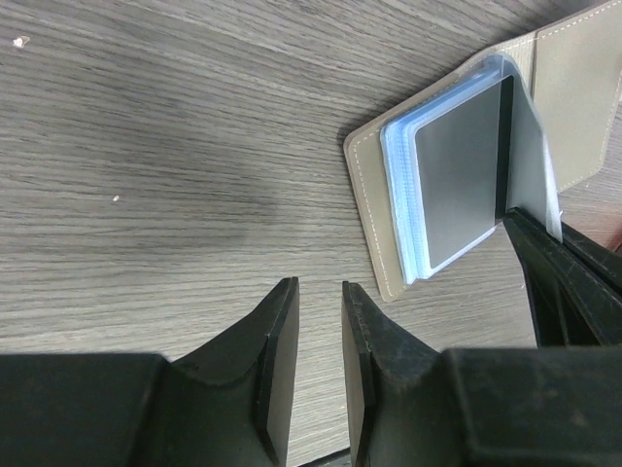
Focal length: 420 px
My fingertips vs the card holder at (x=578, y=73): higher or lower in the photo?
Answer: lower
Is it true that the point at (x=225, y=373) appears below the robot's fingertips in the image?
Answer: yes
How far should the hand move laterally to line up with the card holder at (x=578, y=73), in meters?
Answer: right by 0.129 meters
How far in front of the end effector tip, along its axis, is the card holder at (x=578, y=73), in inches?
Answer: about 4.4 inches
